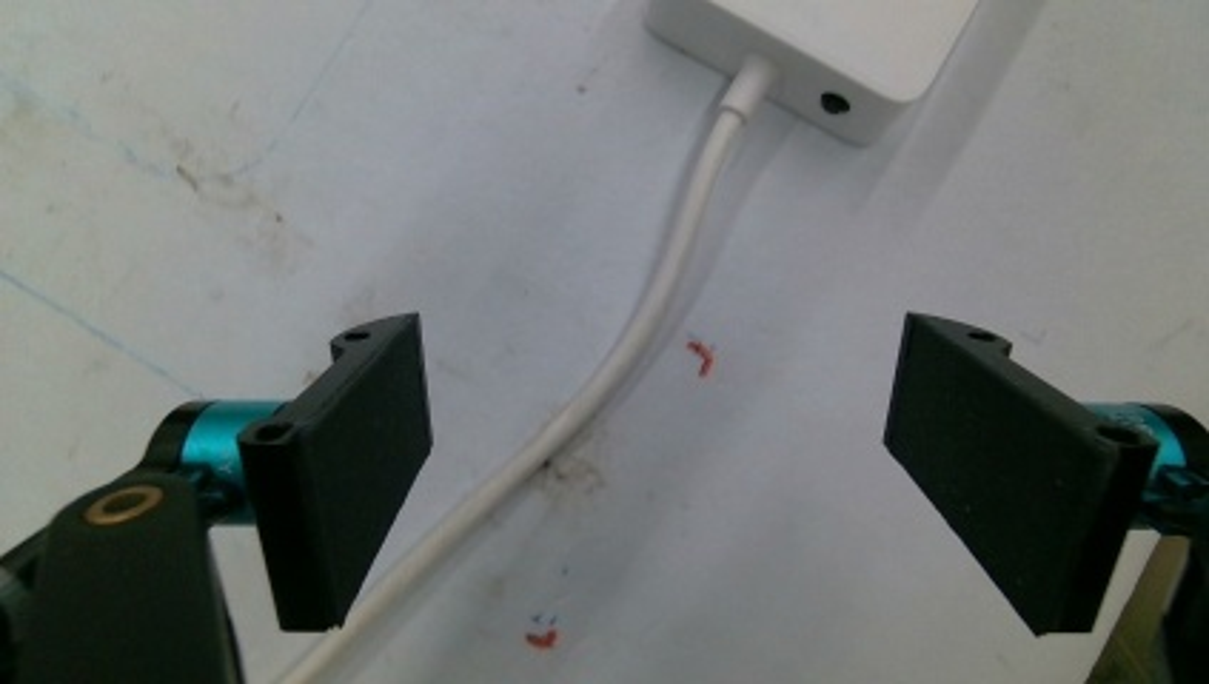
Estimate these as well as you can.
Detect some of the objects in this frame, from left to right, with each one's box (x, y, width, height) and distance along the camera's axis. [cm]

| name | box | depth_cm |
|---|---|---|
| white cable | [282, 57, 496, 627] | 18.0 |
| white power adapter | [647, 0, 331, 145] | 16.8 |

